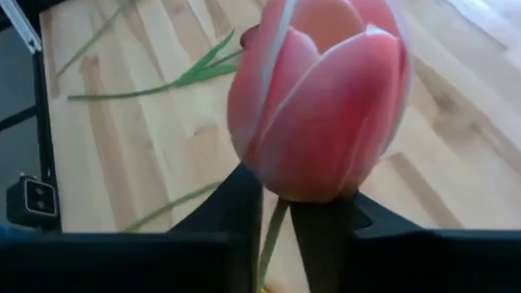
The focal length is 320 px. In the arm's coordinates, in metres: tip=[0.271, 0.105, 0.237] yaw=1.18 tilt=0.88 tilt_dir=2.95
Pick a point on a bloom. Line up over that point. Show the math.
Bloom: pixel (317, 91)
Where the gripper would land: (281, 169)
Error right in the picture ≈ 0.015 m
Error up in the picture ≈ 0.003 m
Picture right, in the arm's axes = (cos(yaw), sin(yaw)) = (cos(1.18), sin(1.18)) = (0.381, 0.925)
Picture up, in the arm's axes = (-sin(yaw), cos(yaw)) = (-0.925, 0.381)
Move = error right × picture right + error up × picture up = 0.015 × (0.381, 0.925) + 0.003 × (-0.925, 0.381) = (0.003, 0.015) m
Goal = tip + move = (0.271, 0.105) + (0.003, 0.015) = (0.274, 0.120) m
Distance to move = √(0.003² + 0.015²) = 0.015 m
Lined up already (within 0.02 m)? 0.015 < 0.02, so yes
